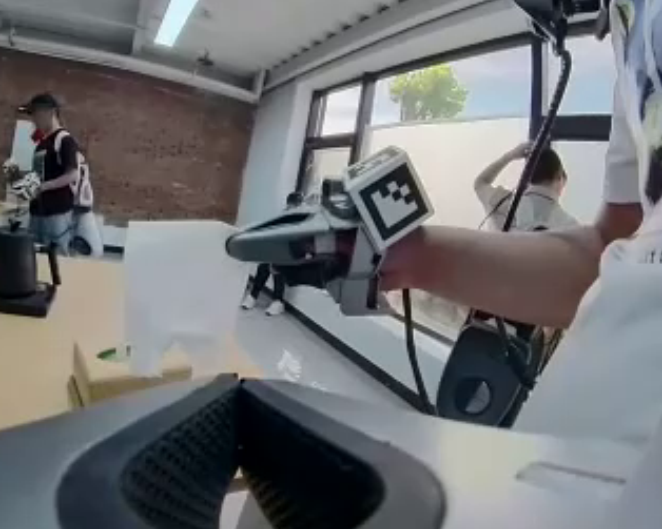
camera depth of the surface at (87, 79):
2.74 meters
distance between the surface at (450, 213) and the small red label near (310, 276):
Not found
pixel of the sheet:
(178, 291)
the surface at (327, 336) observed depth:
2.86 meters
farther of the box and the surface at (291, 62):
The surface at (291, 62)
